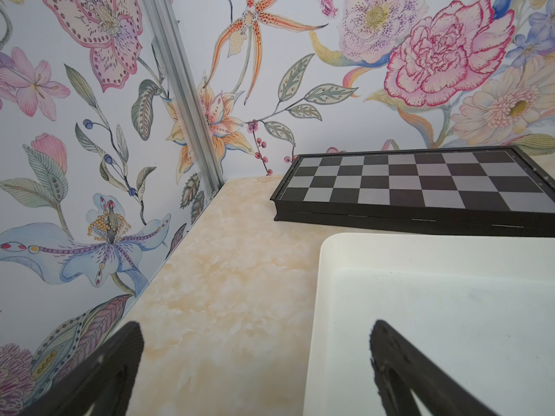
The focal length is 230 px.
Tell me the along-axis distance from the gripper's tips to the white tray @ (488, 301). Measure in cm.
8.1
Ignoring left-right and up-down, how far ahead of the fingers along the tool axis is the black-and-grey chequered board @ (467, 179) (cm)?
20.5
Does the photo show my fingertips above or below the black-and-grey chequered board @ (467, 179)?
Below.
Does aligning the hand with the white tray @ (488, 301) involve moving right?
Yep.
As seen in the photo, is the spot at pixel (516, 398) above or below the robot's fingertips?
Below.
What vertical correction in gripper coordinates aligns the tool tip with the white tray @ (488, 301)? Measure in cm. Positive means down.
7.4
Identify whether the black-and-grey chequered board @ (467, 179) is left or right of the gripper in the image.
right
